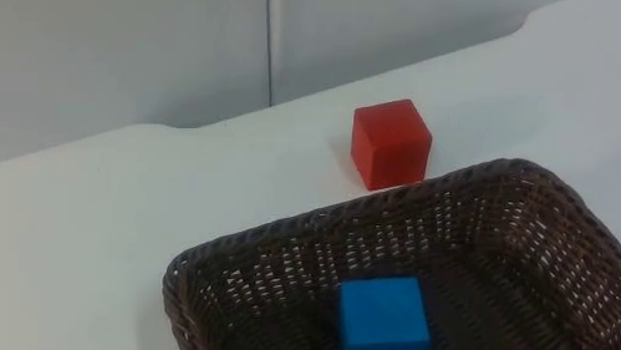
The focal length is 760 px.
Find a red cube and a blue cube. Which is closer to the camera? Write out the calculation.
Red cube: at (391, 143), depth ≈ 60.2 cm
Blue cube: at (383, 329), depth ≈ 46.8 cm
Compare the depths: 46.8 < 60.2
Closer: blue cube
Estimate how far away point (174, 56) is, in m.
0.667
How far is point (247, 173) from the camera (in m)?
0.657
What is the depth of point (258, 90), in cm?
73.2
